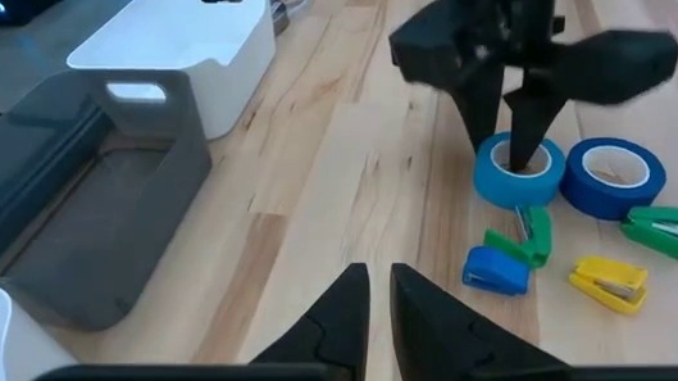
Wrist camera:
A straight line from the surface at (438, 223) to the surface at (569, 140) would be 144 millimetres long.
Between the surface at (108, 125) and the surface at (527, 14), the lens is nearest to the surface at (527, 14).
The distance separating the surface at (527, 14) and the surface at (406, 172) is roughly 141 millimetres.
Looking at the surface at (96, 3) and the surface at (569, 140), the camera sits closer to the surface at (569, 140).
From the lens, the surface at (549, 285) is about 260 millimetres away.
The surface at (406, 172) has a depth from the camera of 342 millimetres.
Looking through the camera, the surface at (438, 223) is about 303 millimetres away.
